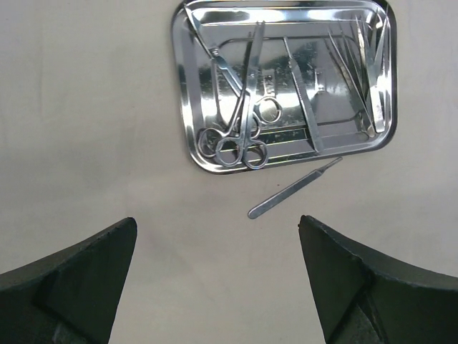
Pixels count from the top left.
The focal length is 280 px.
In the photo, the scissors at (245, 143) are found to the right of the gripper.
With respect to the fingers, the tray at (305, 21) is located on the right.
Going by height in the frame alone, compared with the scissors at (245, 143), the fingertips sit lower.
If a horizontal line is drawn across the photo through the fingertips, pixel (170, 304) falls below it.
